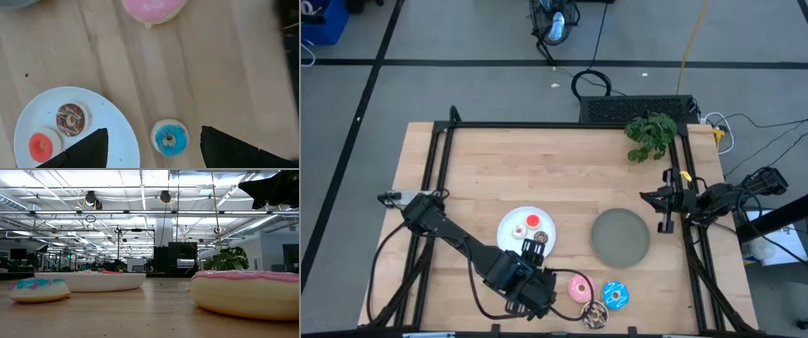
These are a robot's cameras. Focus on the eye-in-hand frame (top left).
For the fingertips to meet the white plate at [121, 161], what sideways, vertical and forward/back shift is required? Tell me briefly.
1.2 inches left, 4.9 inches down and 5.1 inches forward.
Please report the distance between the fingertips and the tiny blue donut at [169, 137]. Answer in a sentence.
The tiny blue donut at [169, 137] is 5.8 inches away.
